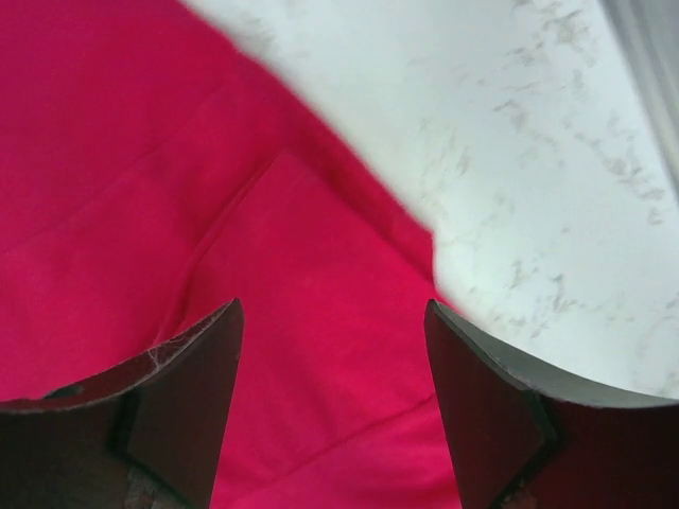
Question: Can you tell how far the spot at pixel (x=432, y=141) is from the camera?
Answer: 23.8cm

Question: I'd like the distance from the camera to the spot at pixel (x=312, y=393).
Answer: 24.6cm

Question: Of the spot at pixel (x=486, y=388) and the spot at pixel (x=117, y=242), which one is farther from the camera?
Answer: the spot at pixel (x=117, y=242)

